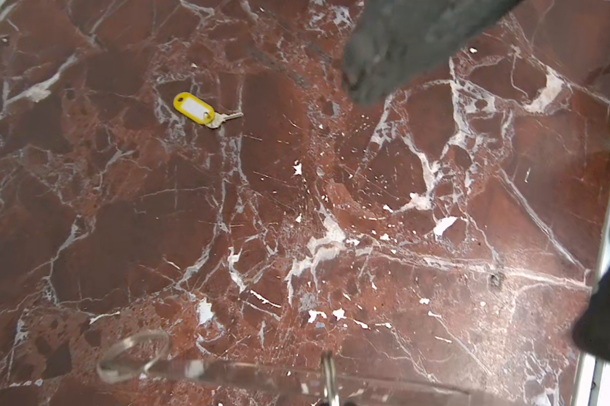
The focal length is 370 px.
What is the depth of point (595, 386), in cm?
33.7
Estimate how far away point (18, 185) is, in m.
0.372
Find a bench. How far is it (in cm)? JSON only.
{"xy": [42, 238], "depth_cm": 35.8}
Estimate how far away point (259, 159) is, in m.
0.387
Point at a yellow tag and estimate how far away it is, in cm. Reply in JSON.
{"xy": [192, 106], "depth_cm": 39.6}
